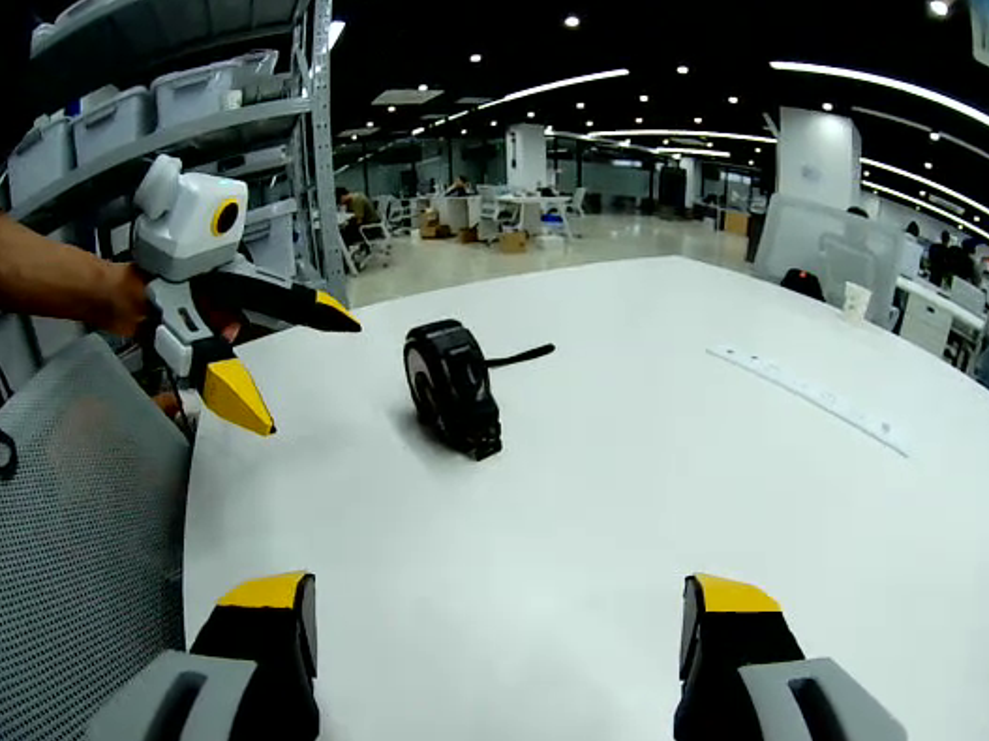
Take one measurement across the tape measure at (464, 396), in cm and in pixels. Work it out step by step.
True size ≈ 8.1 cm
Edge pixels: (451, 448), (478, 346)
Apparent size = √((478 - 451)² + (448 - 346)²) = 106 px
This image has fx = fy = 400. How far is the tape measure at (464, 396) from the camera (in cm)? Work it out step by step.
Depth = focal length · true size / apparent size = 400 · 8.1 / 106 = 30.6 cm
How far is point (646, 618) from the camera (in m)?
0.170
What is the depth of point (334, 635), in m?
0.163
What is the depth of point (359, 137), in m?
5.035
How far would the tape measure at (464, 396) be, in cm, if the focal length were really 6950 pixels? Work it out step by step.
Depth = focal length · true size / apparent size = 6950 · 8.1 / 106 = 531.1 cm
